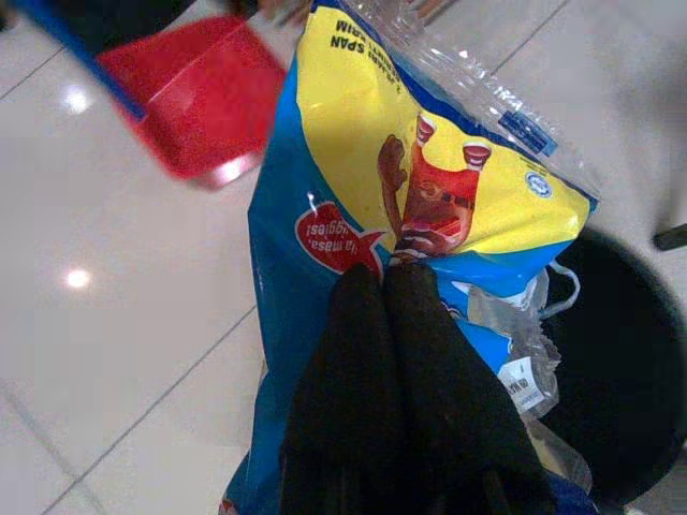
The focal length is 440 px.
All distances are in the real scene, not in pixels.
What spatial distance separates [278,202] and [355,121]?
25 millimetres

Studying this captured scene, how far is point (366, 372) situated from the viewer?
0.062 m

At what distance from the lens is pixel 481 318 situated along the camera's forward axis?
12.5 cm

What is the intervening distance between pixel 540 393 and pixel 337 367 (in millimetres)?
90

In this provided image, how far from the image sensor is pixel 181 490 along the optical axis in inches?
24.45

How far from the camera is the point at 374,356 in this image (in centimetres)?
6.4

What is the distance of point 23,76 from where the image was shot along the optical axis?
28.74 inches

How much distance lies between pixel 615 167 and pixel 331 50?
2.313 feet

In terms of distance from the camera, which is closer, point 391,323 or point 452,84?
point 391,323

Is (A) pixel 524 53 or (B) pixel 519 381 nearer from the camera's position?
(B) pixel 519 381

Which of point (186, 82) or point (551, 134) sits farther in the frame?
point (186, 82)

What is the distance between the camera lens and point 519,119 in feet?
0.415

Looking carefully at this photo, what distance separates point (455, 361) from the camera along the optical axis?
64 mm

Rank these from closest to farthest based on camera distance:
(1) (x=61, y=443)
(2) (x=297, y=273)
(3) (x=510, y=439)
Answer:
(3) (x=510, y=439) < (2) (x=297, y=273) < (1) (x=61, y=443)

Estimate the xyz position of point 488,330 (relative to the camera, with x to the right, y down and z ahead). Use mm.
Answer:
(40, 21, 121)

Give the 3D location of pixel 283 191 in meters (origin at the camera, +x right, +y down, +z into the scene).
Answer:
(-0.014, -0.015, 0.098)

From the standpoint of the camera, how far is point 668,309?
1.236ft

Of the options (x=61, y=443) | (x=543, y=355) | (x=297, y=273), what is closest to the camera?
(x=297, y=273)

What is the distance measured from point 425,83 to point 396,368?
81mm

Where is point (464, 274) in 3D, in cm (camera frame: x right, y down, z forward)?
(3.2, 0.5, 11.8)

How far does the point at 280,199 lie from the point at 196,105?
671 millimetres

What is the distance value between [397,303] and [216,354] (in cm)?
61.6

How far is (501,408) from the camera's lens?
0.061 meters
